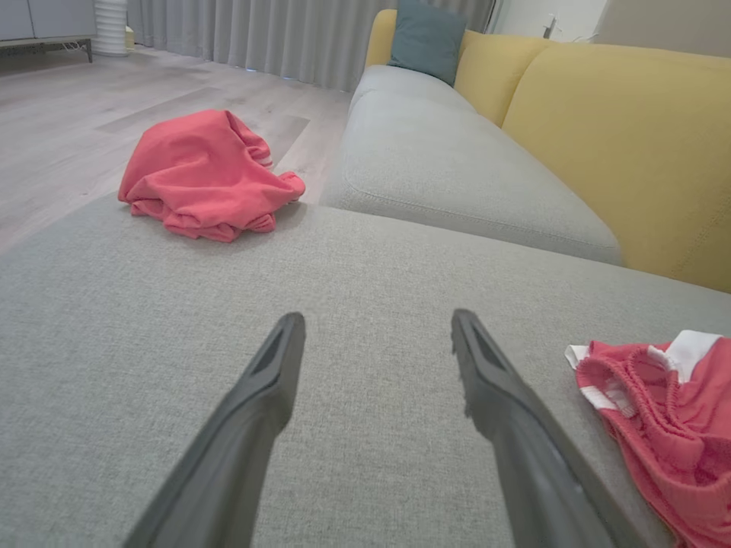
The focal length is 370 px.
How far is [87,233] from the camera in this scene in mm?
319

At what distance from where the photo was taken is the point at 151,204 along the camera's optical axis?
1.136 feet

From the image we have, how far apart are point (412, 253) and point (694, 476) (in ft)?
0.877

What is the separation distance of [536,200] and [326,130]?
5.602 ft

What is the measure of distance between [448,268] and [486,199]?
339mm

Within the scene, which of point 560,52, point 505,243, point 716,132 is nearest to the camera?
point 505,243

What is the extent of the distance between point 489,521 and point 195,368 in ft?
0.584

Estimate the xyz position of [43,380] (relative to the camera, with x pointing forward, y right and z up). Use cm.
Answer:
(19.4, -17.2, -5.7)

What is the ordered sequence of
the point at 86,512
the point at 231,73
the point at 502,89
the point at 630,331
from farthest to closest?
the point at 231,73
the point at 502,89
the point at 630,331
the point at 86,512

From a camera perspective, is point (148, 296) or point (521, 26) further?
point (521, 26)

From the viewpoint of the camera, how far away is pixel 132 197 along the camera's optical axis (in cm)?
35.4

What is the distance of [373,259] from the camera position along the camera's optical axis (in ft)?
1.139

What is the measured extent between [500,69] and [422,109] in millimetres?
730

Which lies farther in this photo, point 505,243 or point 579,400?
point 505,243

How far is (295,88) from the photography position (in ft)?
10.048

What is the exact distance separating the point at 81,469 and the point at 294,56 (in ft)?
12.311

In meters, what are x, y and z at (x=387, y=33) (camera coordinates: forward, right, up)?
(2.459, 0.143, 1.565)

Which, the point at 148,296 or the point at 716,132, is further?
the point at 716,132

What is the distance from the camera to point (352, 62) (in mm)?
3324

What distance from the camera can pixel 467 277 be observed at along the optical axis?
1.146 feet

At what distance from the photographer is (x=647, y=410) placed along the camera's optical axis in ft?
0.654

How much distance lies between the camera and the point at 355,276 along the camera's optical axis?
1.043 feet

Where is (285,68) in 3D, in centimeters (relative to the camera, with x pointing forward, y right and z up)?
(336.1, -70.0, 181.5)
